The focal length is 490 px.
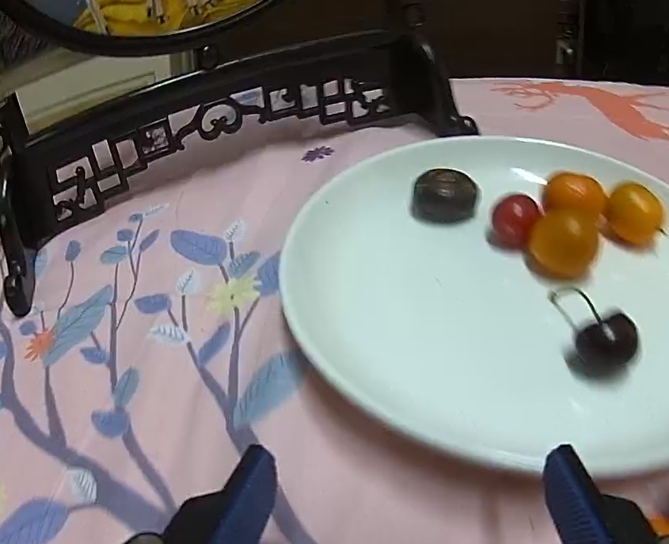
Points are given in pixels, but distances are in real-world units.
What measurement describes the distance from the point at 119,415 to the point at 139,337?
0.051m

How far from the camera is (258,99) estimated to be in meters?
0.381

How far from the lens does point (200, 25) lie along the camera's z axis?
0.322 metres

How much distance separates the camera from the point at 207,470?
0.188 meters

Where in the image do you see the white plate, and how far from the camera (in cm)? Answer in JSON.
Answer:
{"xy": [408, 330], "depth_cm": 22.9}

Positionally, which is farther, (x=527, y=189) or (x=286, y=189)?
(x=286, y=189)

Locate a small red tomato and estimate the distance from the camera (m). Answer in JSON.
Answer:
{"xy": [515, 219], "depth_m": 0.255}

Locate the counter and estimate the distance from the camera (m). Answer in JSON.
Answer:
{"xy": [108, 330], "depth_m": 0.266}

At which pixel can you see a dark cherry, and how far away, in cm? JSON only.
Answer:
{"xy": [604, 342], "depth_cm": 18.0}

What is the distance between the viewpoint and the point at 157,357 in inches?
9.57

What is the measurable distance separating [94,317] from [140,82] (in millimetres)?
939

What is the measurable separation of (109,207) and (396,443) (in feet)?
1.026

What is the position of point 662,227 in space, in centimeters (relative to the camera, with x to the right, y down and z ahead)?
(20.3, -3.3, 25.5)

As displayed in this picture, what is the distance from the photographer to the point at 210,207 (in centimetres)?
35.2

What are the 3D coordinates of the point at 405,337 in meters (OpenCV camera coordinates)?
(0.033, 0.031, 0.225)

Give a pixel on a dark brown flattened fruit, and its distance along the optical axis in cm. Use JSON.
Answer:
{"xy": [446, 195], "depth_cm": 28.2}

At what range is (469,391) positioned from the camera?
197 millimetres

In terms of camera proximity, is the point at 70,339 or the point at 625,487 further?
the point at 70,339

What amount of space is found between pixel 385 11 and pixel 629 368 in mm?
334

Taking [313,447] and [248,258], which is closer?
[313,447]

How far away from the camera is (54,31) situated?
0.889 feet

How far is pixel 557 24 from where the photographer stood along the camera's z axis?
3.059ft
